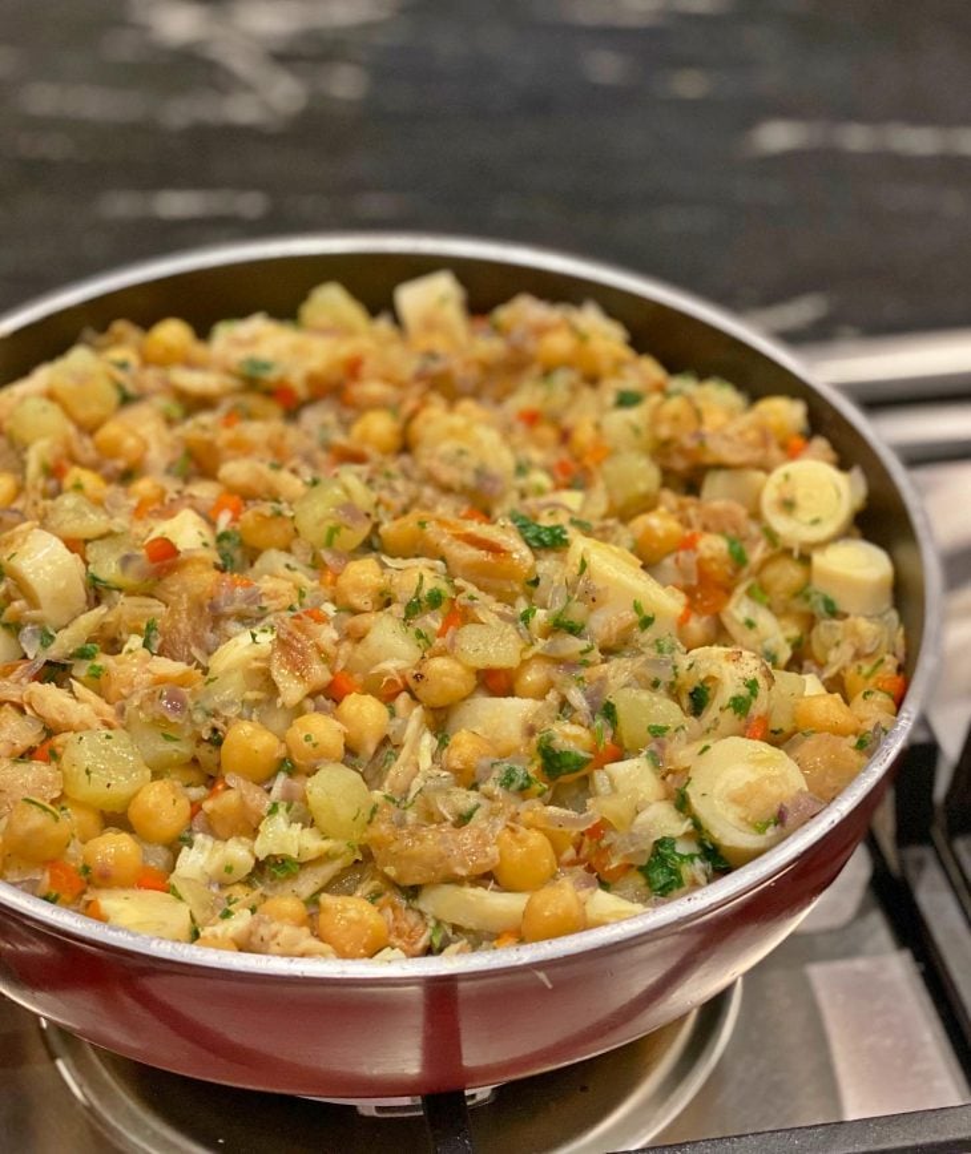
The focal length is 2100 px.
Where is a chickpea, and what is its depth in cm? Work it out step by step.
Location: (351, 927)
Edges: (321, 910), (386, 944)
Apparent size = sqrt((386 - 321)^2 + (944 - 910)^2) = 73 px
Physical size ≈ 1.4 cm
Depth = focal length * physical size / apparent size = 2100 * 1.4 / 73 = 40.3 cm
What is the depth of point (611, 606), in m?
0.443
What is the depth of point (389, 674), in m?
0.430
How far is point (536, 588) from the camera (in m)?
0.448
